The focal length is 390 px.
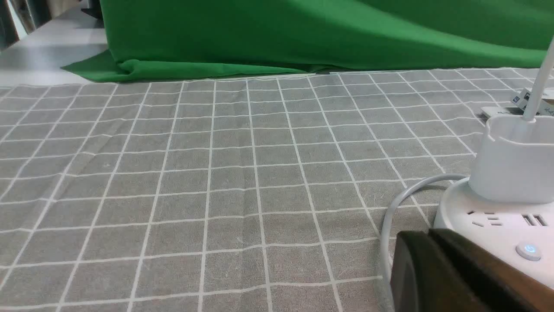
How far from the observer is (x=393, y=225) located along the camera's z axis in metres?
0.34

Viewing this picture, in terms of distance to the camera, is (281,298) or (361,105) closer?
(281,298)

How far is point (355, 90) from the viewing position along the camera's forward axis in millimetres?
560

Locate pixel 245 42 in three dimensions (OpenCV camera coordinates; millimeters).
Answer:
(-51, -179, 591)

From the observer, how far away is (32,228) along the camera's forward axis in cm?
33.9

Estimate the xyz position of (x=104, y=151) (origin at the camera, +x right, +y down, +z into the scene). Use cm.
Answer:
(-19.4, -1.1, 43.7)

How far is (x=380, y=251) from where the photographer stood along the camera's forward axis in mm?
315

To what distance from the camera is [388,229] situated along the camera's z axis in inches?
13.27

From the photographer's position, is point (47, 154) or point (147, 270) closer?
point (147, 270)

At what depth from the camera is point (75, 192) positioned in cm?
37.9

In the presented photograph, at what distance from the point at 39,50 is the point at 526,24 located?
2.679 ft

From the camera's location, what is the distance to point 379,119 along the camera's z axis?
490mm

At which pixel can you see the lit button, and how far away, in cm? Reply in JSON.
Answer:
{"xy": [528, 251], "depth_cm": 27.2}

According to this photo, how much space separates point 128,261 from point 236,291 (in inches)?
3.61

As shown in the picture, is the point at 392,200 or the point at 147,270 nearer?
the point at 147,270

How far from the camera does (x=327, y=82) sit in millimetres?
583

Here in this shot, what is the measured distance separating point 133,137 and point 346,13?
0.35 metres

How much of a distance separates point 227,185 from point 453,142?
0.26m
